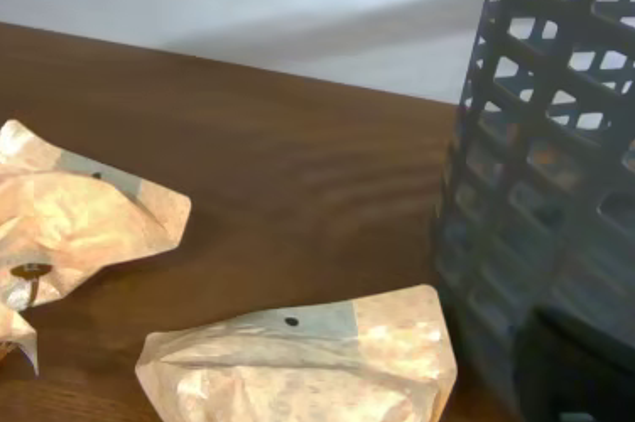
teleop check: sideways distance from claw to the beige packet at (330, 373)?
A) left: 3 cm B) right: 3 cm
-> B) right: 3 cm
In this wrist-cam shot, should you move up or down to point straight at the beige packet at (330, 373)?
A) down B) up
-> A) down
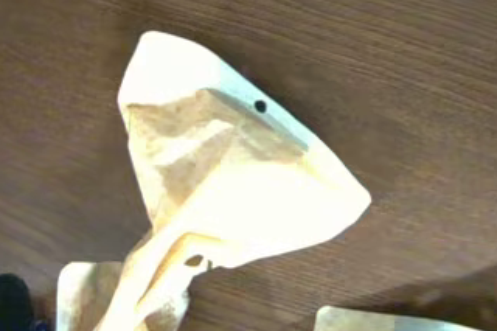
teleop check: sideways distance from claw to the beige packet at (252, 191)?
A) left: 2 cm B) right: 2 cm
-> A) left: 2 cm
